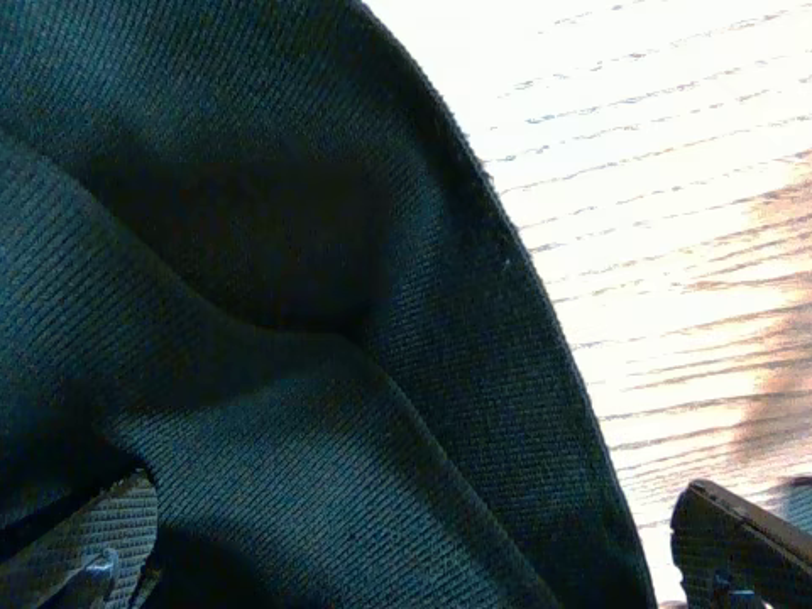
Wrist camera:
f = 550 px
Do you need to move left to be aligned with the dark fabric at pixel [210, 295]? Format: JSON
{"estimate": true}

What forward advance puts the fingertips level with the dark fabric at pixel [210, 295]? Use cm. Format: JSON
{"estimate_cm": 3.6}

